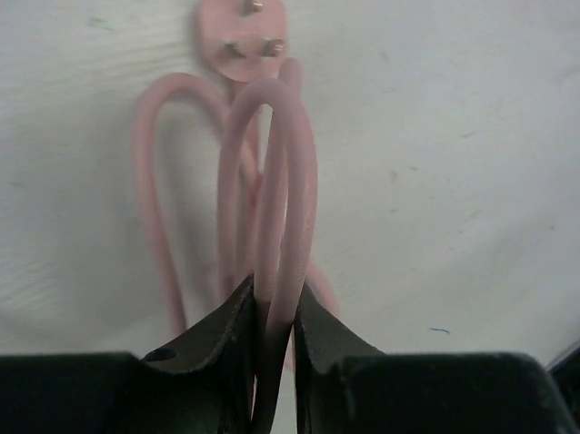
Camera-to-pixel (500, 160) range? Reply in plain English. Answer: That's 24.2 centimeters.
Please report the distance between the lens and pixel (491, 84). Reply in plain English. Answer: 22.1 centimeters from the camera.
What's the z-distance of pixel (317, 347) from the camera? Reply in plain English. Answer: The depth is 7.4 centimeters.
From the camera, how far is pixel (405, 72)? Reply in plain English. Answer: The depth is 19.1 centimeters.
